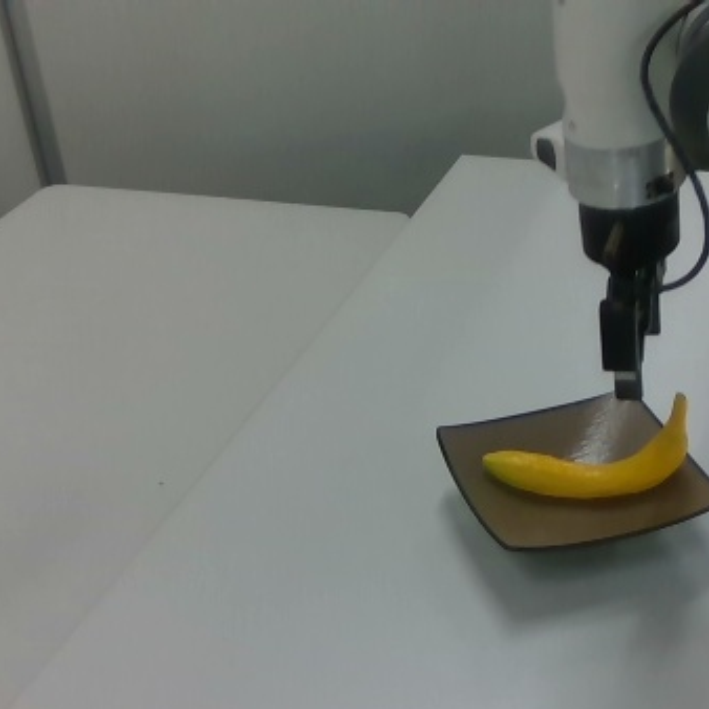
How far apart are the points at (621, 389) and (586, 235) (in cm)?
12.7
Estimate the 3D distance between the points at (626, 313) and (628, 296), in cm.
2.2
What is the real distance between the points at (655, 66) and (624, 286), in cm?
17.5
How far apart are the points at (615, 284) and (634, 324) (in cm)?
3.8
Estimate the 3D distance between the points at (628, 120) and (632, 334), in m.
0.161
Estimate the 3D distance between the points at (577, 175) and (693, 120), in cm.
14.3
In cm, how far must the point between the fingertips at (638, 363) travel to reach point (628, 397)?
5.5
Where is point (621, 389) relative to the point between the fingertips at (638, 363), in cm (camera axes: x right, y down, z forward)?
-2.3, 2.5, -4.7
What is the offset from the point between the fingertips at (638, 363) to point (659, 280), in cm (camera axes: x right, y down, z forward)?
1.0, -6.4, -3.7
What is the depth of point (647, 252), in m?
0.959
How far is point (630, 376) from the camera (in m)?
1.012
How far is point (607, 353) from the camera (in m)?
0.983
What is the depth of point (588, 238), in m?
0.975
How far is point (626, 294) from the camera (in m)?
0.972
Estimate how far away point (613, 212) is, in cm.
95.9
